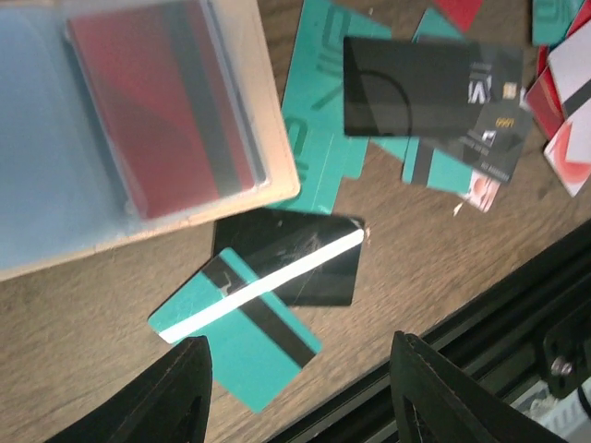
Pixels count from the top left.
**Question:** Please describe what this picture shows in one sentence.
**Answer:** Teal, black, red and white cards are scattered on a wooden surface beside a pale-edged object with a red card on it, with two dark gripper fingers at the bottom of the view.

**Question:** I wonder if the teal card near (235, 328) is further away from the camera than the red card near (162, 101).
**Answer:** yes

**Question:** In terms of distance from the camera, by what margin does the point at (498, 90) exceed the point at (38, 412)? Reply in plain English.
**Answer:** Just about 69 mm.

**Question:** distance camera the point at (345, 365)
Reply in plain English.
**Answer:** Around 225 mm.

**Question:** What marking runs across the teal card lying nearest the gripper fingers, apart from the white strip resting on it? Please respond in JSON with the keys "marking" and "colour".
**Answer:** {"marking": "stripe", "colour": "black"}

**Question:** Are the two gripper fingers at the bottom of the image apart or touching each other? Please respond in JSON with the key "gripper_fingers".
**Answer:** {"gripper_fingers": "apart"}

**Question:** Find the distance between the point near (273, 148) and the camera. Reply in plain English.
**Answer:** The point near (273, 148) sits about 182 mm away.

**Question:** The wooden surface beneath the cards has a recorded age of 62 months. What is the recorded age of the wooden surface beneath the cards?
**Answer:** 62 months

